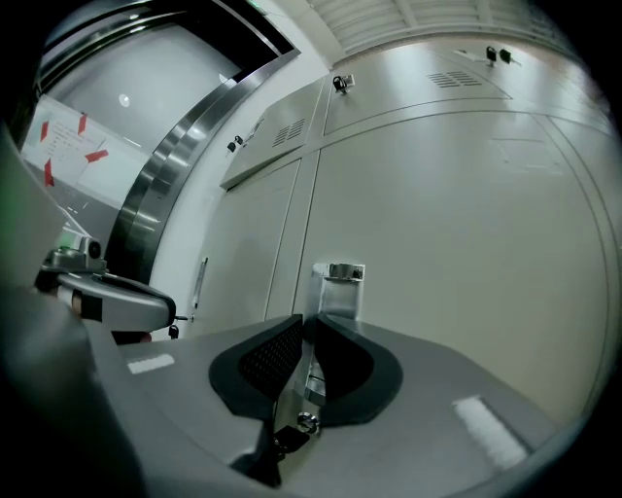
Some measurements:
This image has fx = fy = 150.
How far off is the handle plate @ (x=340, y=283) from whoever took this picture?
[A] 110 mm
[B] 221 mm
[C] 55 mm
A
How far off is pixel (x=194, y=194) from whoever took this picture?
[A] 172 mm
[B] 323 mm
B
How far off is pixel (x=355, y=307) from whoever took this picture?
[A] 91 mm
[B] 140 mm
A
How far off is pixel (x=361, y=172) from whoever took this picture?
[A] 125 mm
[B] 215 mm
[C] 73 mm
A
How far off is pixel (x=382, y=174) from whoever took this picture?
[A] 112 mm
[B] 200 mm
A
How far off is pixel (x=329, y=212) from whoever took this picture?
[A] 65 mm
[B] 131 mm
B
